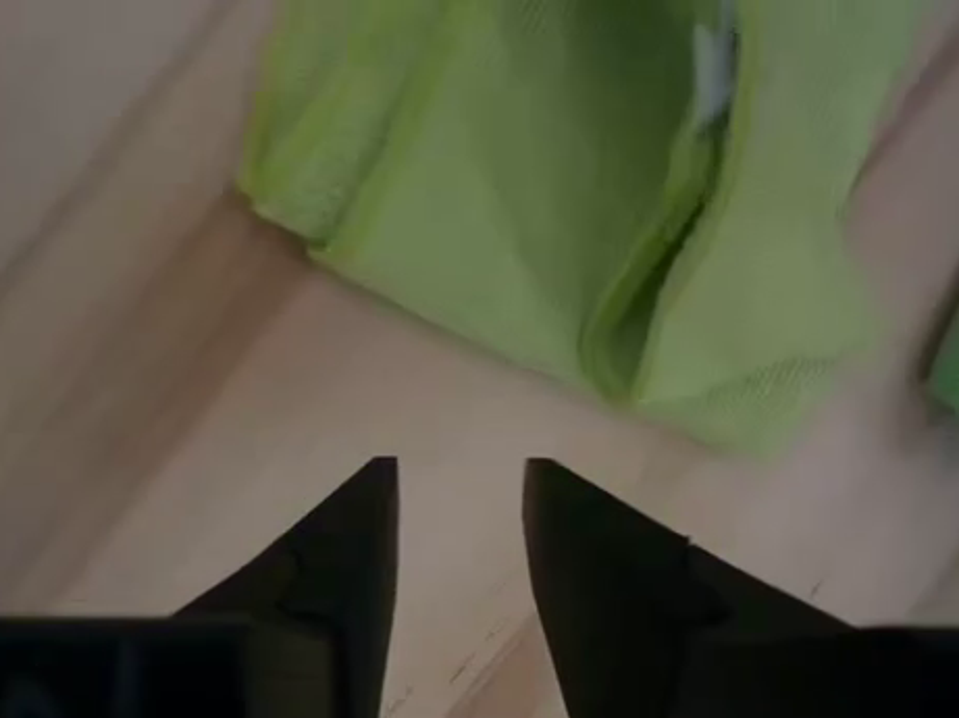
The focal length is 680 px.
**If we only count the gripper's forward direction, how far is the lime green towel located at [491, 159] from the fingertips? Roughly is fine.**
Estimated 7 cm.

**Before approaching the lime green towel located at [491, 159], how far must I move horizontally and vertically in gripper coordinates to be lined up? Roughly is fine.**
It's 1 cm to the right and 5 cm up.

